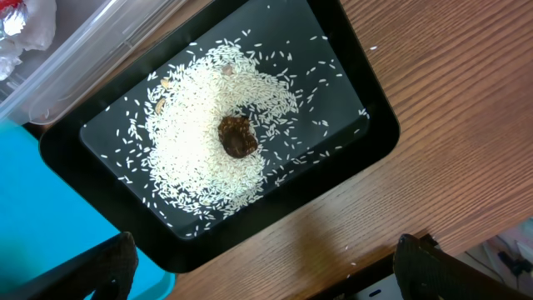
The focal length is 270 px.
in-plane offset from the gripper's centerline to the foil wrapper (centimeters; use signs: + is right and down) = -14.8, -7.5
the black tray located at [367, 134] left-right offset relative to the gripper (centimeters; count right as positive) = +10.6
the foil wrapper forward distance from tips along the approach axis (centimeters) = 10.6
